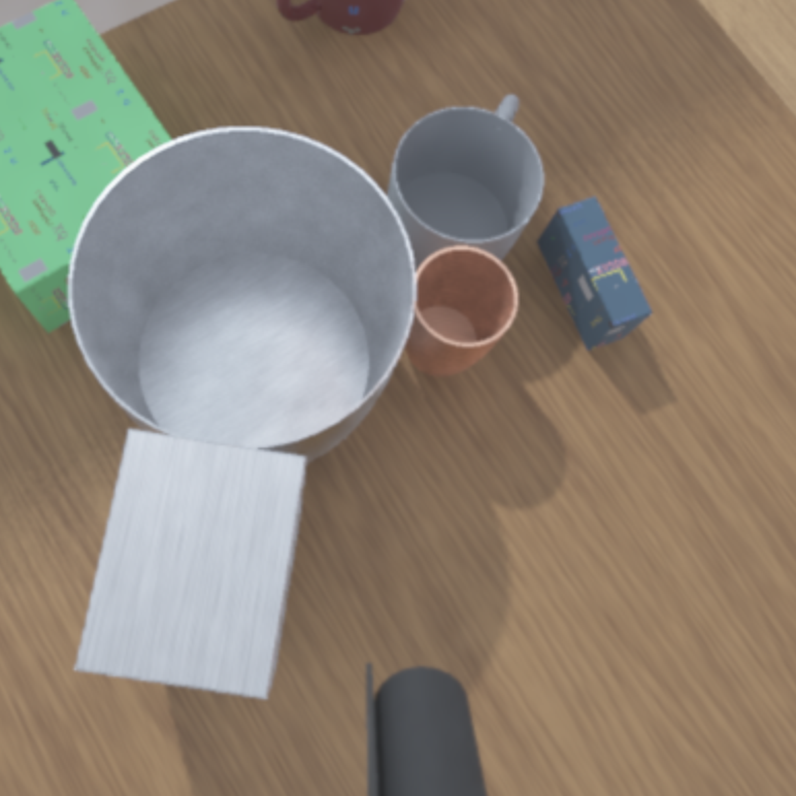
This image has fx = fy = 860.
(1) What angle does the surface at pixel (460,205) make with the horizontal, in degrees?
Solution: Approximately 0°
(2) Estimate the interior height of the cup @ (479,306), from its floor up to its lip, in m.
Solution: Approximately 0.07 metres
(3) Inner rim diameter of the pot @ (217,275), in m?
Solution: Approximately 0.16 metres
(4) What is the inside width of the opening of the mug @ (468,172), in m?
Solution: Approximately 0.08 metres
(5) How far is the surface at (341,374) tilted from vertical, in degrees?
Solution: Approximately 90°
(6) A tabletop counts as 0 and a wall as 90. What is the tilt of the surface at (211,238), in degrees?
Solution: Approximately 81°
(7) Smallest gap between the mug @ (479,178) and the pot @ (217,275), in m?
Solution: Approximately 0.03 metres
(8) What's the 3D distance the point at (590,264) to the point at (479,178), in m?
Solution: Approximately 0.10 metres
